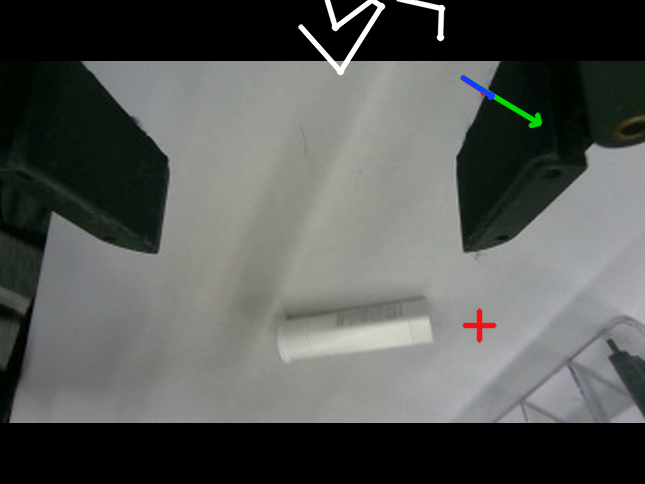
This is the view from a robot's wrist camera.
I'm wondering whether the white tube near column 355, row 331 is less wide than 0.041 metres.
yes
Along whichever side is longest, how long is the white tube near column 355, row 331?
0.087 metres
